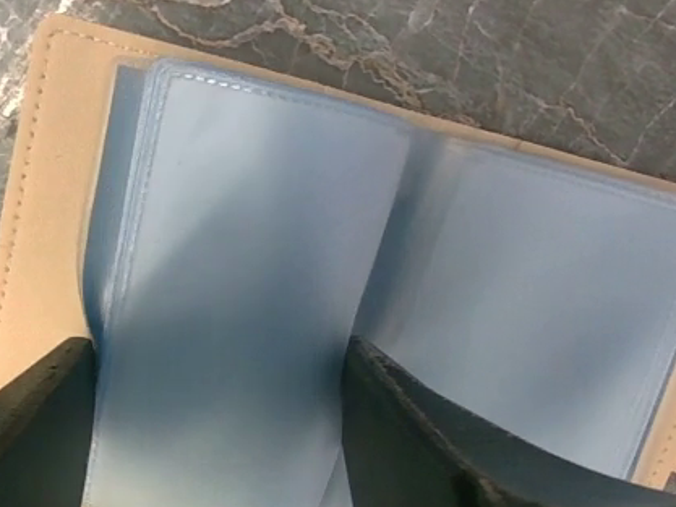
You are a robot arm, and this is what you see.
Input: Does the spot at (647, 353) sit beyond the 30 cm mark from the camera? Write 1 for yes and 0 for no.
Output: 0
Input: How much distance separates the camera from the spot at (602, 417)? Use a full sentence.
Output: The picture puts the spot at (602, 417) at a depth of 17.1 cm.
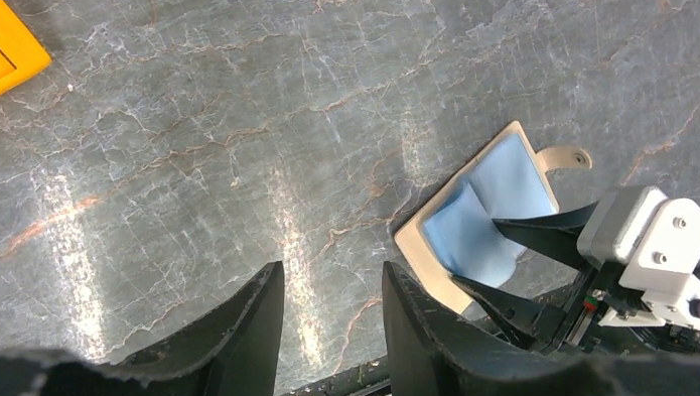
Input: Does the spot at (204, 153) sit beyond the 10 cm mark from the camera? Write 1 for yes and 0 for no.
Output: 1
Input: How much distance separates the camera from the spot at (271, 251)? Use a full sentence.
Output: The picture puts the spot at (271, 251) at a depth of 30.2 cm.
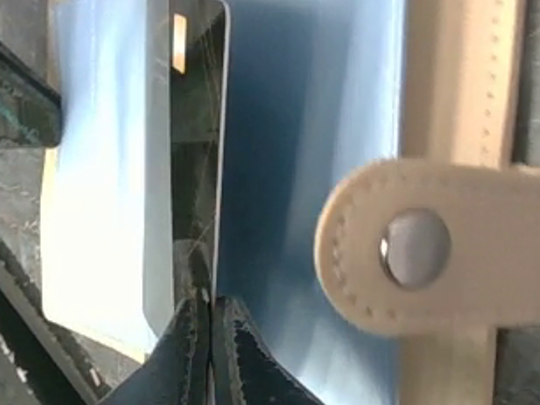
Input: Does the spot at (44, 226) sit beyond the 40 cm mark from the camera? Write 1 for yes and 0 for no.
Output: 0
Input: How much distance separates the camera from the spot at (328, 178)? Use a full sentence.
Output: The picture puts the spot at (328, 178) at a depth of 14.8 cm.
